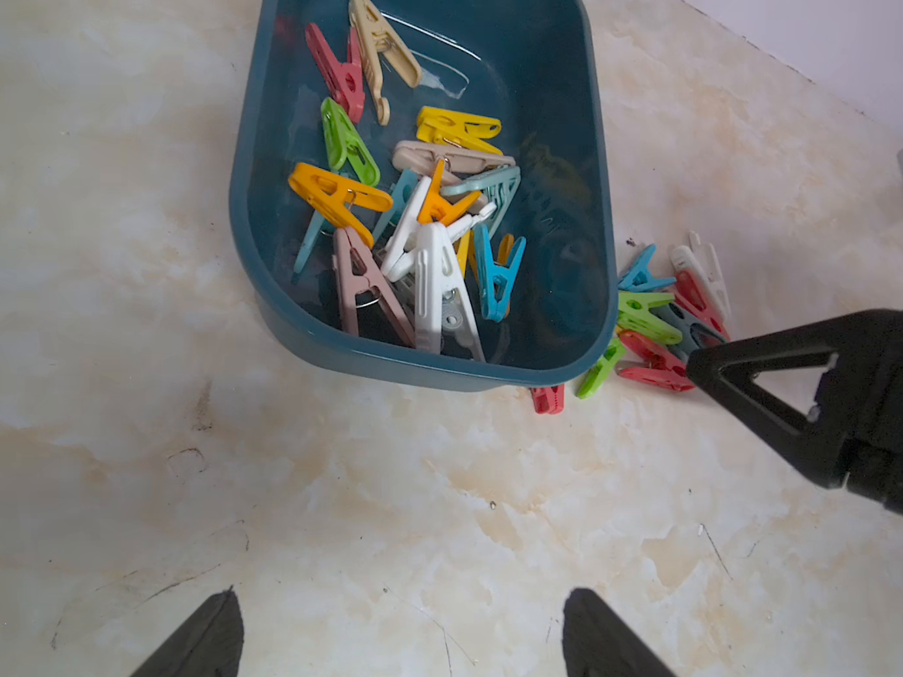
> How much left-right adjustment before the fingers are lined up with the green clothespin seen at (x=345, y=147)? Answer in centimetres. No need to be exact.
It comes to 2 centimetres to the left.
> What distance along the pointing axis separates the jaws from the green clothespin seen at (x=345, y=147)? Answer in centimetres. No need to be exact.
18 centimetres or so.
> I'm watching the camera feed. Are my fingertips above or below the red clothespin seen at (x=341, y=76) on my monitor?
In the picture, the fingertips are below the red clothespin seen at (x=341, y=76).
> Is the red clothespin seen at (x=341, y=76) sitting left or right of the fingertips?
Hmm, left.
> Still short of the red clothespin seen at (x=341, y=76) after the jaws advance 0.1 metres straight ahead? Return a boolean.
True
